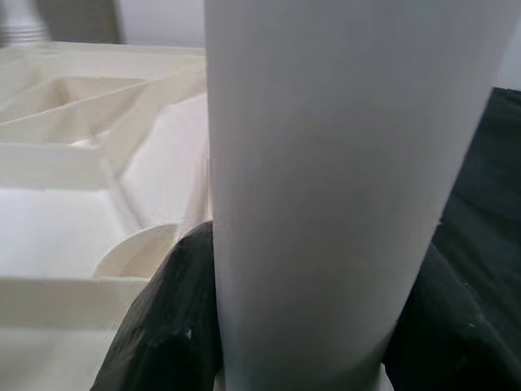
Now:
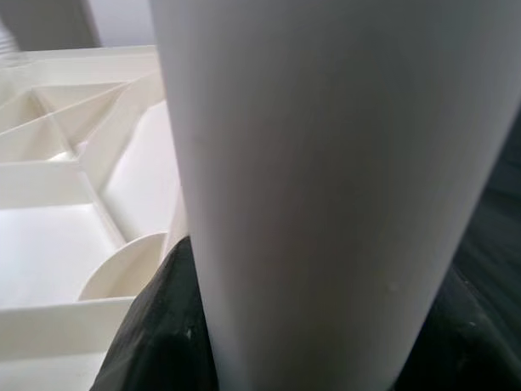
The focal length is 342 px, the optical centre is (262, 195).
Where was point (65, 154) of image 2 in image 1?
[87, 141]
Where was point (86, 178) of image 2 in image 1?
[106, 165]
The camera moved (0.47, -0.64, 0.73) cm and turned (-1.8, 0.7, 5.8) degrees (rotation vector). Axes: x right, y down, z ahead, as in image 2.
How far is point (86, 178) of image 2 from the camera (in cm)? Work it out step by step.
Same point in image 1: (106, 165)
Lens distortion: small
With the camera's turn undone = (106, 165) rotated by (1.8, -0.7, -5.8) degrees = (98, 170)
Shift in x = 98 - 86 = 12 px
Pixels from centre = 98 - 262 = -164 px
Depth = (focal length · move right - pixels from centre · move ahead) / shift = (342 · 0.47 - (-164) · 0.73) / 12 = (160.74 - (-119.72)) / 12 = 280.46 / 12 = 23.4 cm
